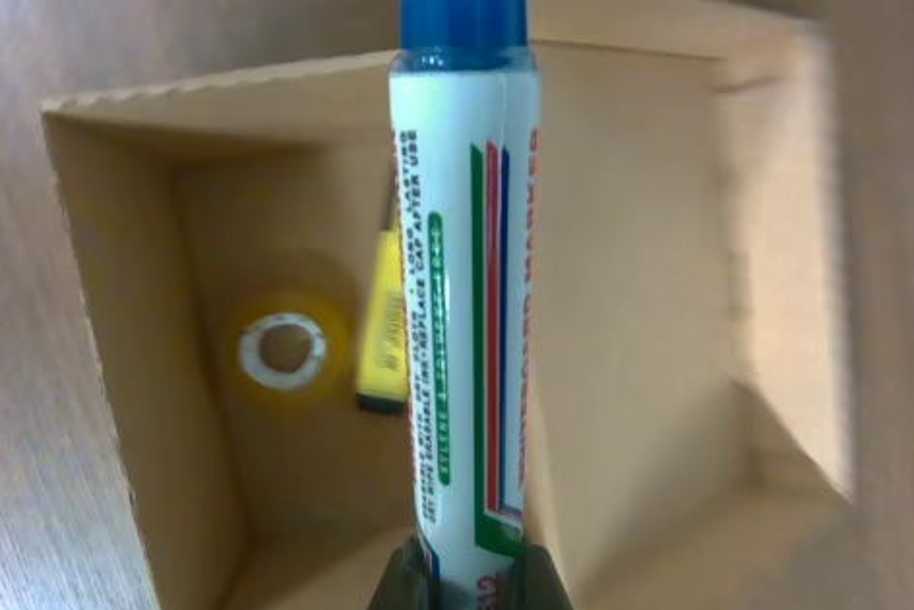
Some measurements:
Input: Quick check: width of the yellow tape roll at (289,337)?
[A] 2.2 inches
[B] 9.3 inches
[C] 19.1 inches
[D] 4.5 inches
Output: A
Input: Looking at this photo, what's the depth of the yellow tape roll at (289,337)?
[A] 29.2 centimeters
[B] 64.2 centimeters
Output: A
